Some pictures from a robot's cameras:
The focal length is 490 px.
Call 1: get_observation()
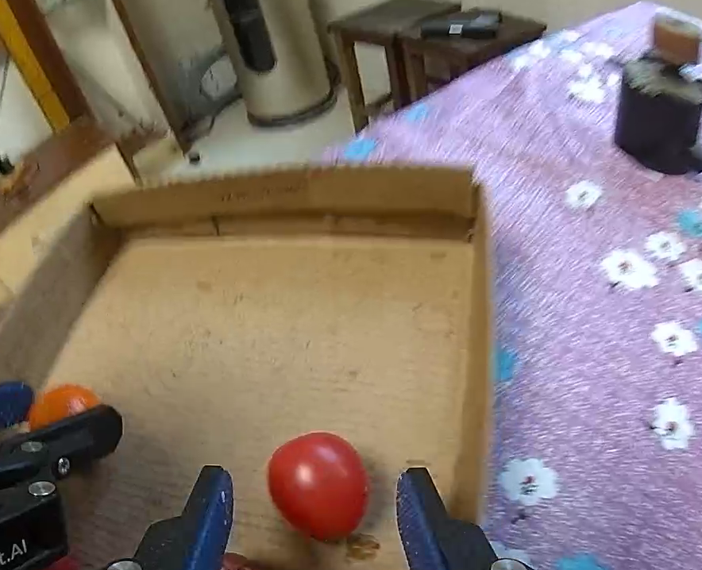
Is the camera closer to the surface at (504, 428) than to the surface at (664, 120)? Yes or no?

Yes.

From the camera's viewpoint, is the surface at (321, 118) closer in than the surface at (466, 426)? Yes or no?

No.

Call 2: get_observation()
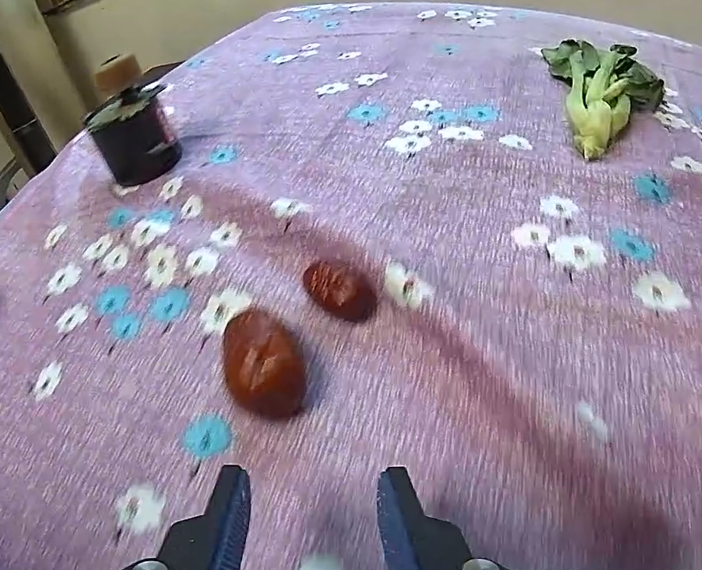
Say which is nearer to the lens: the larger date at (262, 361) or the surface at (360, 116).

The larger date at (262, 361).

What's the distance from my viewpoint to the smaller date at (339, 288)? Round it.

0.19 m.

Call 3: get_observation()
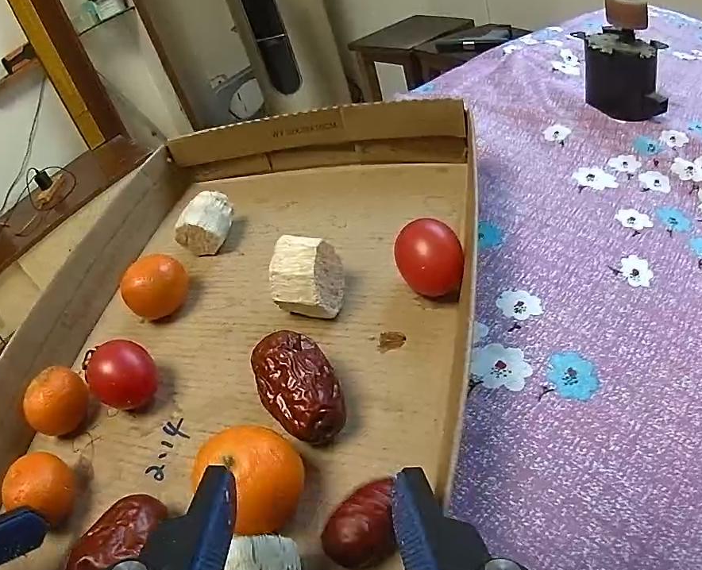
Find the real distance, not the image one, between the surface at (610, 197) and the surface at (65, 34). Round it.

1.90 m.

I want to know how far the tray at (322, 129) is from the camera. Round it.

0.29 m.

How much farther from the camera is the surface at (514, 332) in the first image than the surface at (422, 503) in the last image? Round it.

0.10 m.

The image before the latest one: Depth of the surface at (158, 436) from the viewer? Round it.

0.18 m.

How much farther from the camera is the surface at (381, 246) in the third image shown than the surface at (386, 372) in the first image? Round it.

0.06 m.

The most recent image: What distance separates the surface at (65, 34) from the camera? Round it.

1.43 m.

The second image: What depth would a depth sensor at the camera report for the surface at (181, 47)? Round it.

1.48 m.

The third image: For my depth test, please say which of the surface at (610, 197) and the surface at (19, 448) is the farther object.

The surface at (610, 197).

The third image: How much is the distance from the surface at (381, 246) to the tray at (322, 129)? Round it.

0.10 m.

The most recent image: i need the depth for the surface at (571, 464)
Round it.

0.15 m.

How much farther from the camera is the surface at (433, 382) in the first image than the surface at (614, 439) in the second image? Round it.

0.03 m.

